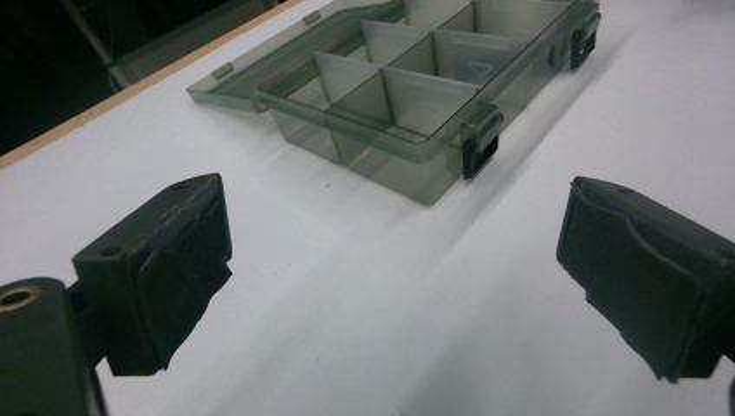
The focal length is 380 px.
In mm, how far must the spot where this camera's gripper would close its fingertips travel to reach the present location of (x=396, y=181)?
86

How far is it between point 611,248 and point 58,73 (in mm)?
1740

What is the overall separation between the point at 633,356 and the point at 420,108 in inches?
5.96

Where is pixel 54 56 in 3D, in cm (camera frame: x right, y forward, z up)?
(-107.5, 128.3, 52.2)

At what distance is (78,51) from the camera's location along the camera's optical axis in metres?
1.335

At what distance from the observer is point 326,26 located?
38.8 centimetres

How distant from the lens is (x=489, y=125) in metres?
0.177

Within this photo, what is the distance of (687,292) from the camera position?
6.3cm

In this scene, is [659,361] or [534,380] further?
[534,380]

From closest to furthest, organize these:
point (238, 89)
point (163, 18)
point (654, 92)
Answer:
point (654, 92)
point (238, 89)
point (163, 18)

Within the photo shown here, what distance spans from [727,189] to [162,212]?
0.211 metres

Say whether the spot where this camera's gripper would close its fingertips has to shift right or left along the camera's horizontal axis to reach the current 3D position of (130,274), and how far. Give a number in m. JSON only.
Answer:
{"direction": "left", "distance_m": 0.044}

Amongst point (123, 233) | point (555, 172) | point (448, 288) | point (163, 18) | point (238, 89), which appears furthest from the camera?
point (163, 18)

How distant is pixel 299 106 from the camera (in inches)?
8.17

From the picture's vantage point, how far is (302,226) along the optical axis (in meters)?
0.199

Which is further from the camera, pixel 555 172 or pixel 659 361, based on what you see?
pixel 555 172

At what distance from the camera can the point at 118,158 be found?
29.9 cm

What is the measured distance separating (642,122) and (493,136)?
86mm

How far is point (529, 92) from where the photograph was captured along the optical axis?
0.220 m

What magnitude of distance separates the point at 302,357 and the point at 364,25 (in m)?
0.226

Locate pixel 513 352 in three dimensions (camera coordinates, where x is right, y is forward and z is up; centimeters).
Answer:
(5.1, 13.2, -5.1)

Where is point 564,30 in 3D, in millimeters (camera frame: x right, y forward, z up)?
(114, 217, 103)

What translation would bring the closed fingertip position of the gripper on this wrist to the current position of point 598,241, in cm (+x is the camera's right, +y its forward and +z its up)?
(4.6, -2.6, -1.2)

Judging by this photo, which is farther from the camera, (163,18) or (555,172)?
(163,18)

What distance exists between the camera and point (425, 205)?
0.190 meters

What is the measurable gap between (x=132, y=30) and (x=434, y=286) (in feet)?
6.021

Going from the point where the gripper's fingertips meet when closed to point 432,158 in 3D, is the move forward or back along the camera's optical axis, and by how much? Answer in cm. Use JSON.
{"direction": "forward", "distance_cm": 5.8}
